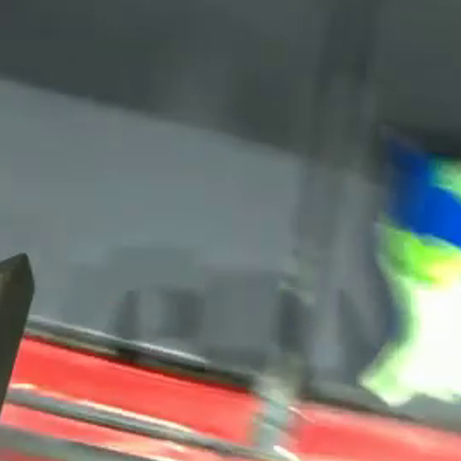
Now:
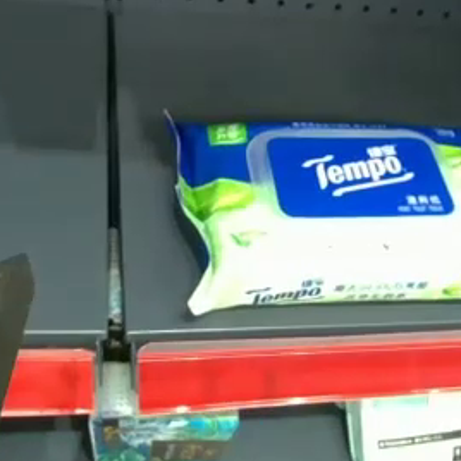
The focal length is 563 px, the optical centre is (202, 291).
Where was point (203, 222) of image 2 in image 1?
[401, 278]
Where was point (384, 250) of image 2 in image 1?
out of view
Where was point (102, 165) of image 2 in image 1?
[301, 167]
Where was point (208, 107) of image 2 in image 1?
[438, 109]
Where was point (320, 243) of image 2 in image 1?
out of view
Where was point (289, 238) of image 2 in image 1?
out of view
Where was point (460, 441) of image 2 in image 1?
out of view
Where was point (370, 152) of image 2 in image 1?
out of view
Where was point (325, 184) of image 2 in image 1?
out of view
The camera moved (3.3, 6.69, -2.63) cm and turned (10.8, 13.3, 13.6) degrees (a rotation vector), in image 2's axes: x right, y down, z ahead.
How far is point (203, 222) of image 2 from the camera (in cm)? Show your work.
Match in image 1: (401, 278)
Lens distortion: small
Corrected for the turn = (401, 278) rotated by (-10.8, -13.3, -13.6) degrees = (269, 353)
Shift in y = 353 − 222 = 131 px
Pixels from centre = 353 − 291 = 62 px
Depth = (focal length × move down − pixels from centre × move ahead) ÷ shift = (563 × 6.69 − 62 × (-2.63)) ÷ 131 = (3766.47 − (-163.06)) ÷ 131 = 3929.53 ÷ 131 = 30.0 cm
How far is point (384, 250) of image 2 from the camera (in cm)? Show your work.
Match in image 1: out of view, so can't triangulate
Estimated depth ≈ 28.6 cm
